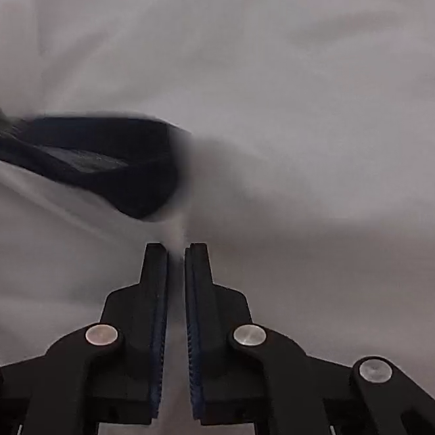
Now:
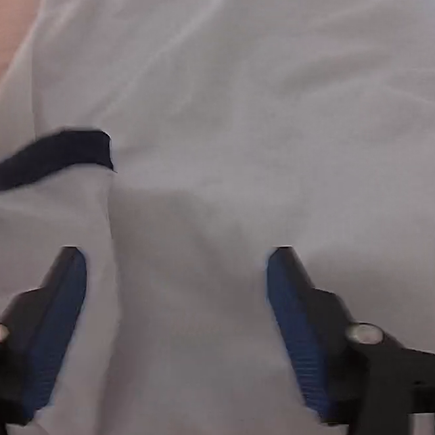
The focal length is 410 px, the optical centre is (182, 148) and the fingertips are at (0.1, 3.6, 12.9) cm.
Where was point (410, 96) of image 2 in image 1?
[432, 55]
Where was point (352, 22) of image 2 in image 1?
out of view
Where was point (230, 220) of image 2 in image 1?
[270, 170]
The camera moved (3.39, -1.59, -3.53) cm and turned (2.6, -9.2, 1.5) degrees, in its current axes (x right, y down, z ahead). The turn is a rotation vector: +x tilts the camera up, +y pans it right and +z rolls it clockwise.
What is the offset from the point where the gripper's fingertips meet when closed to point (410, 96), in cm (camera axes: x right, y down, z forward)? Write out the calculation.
Same point in image 1: (432, 55)
Lens distortion: too large to triangulate
Depth ≈ 18.8 cm
Right of the camera ≈ 11.9 cm
Down from the camera ≈ -2.7 cm
From the fingertips = (right, down, depth) − fingertips = (11.9, -2.7, 18.8) − (0.1, 3.6, 12.9) = (11.8, -6.3, 5.9) cm
Would closing now pinch that exact spot? no
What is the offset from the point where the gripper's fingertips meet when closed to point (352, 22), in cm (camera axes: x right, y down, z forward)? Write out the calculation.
Same point in image 1: out of view, so can't triangulate
Depth ≈ 22.7 cm
Right of the camera ≈ 10.4 cm
Down from the camera ≈ -7.8 cm
From the fingertips = (right, down, depth) − fingertips = (10.4, -7.8, 22.7) − (0.1, 3.6, 12.9) = (10.3, -11.4, 9.8) cm
Would closing now pinch that exact spot? no
